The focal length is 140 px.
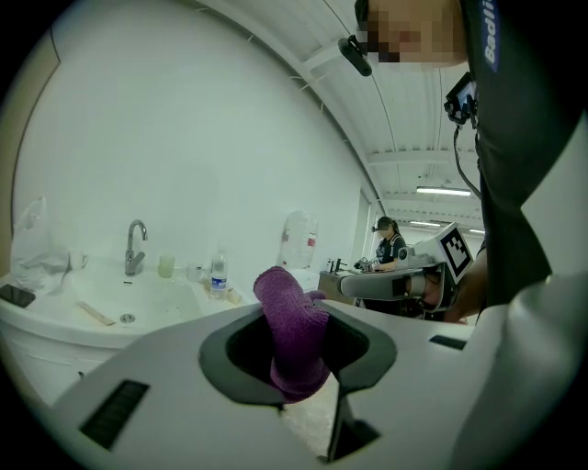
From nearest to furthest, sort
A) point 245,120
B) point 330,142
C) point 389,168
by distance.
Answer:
point 245,120, point 330,142, point 389,168

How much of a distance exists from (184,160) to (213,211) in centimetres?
34.8

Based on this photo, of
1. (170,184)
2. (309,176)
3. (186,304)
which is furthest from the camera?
(309,176)

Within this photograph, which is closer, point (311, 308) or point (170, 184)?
point (311, 308)

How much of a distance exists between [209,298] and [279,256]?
717 millimetres

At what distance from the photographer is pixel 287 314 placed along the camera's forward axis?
77 millimetres

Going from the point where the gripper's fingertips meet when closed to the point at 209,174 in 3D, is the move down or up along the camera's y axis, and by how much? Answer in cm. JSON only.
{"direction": "up", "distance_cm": 41.4}

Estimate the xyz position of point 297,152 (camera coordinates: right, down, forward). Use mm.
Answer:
(36, -795, 1229)

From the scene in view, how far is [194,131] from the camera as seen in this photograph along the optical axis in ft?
1.957

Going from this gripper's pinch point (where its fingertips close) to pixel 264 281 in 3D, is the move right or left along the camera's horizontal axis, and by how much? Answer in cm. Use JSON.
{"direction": "left", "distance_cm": 2.9}

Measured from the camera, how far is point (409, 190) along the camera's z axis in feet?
9.994

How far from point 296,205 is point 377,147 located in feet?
7.040

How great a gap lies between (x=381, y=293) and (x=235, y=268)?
95.7 cm

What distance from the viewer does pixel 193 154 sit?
0.628 metres

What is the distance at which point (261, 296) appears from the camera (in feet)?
0.296

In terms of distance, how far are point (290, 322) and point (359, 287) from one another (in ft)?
0.339

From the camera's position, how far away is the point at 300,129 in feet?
4.024

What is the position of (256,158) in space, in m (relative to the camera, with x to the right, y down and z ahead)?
(-0.273, -0.569, 0.937)

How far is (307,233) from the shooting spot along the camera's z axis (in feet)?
3.548

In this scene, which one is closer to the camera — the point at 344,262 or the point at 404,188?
the point at 344,262

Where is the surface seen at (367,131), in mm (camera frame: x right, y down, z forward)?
(1198, -1681, 1791)

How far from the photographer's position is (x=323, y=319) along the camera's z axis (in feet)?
0.241

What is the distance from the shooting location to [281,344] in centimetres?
7.8

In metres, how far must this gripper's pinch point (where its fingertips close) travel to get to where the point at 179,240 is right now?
0.838

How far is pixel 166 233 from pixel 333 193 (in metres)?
1.811

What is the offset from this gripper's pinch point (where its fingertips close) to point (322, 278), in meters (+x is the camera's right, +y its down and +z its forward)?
(0.361, 0.518, 1.612)

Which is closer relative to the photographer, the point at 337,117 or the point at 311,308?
the point at 311,308
